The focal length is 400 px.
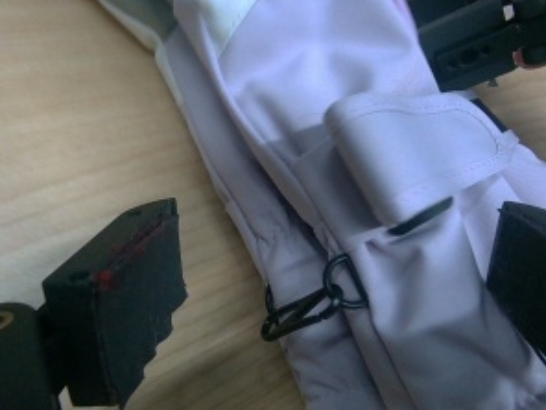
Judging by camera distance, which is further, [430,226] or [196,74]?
[196,74]

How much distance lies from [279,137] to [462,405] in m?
0.077

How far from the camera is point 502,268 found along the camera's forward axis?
8.6 centimetres

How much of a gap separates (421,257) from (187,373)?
72 mm

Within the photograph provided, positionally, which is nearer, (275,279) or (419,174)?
(419,174)

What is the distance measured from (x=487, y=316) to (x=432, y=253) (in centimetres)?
1.8

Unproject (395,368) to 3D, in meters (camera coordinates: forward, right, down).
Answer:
(0.090, 0.028, 0.038)

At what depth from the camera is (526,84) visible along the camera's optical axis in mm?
252

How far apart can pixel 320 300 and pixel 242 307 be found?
41mm

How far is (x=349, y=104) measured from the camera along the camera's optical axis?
3.26 inches

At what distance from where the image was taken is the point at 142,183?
0.450 ft

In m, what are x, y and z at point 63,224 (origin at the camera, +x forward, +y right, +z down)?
(0.123, -0.062, 0.006)

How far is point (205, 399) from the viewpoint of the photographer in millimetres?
111

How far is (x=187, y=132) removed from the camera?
0.501 ft

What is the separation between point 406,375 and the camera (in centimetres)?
8.7

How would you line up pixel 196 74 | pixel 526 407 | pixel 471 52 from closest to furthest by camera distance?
pixel 526 407, pixel 471 52, pixel 196 74

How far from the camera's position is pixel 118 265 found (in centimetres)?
6.9

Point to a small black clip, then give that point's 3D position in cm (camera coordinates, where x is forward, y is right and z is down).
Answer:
(308, 303), at (9.4, 0.9, 2.3)
